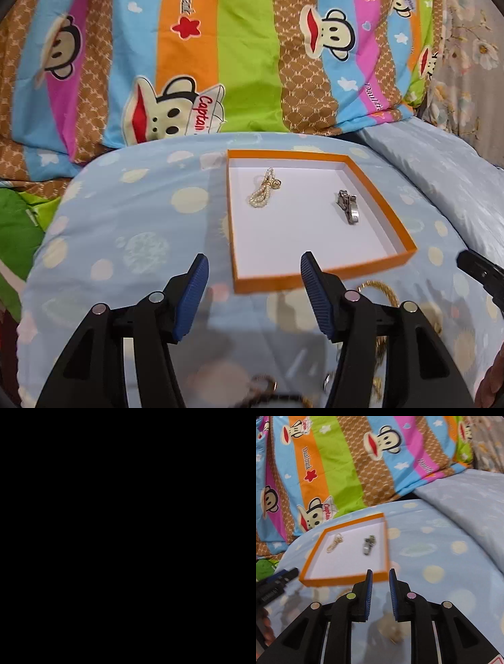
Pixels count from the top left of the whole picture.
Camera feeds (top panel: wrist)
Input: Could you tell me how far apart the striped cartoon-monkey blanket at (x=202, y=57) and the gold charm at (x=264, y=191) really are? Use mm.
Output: 326 mm.
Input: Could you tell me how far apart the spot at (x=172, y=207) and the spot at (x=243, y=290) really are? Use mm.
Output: 136 mm.
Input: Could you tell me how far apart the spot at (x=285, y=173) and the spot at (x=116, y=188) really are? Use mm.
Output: 257 mm.
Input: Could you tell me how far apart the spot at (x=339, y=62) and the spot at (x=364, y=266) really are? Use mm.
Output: 564 mm.
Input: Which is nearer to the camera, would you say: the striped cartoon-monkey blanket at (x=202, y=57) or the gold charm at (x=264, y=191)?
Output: The gold charm.
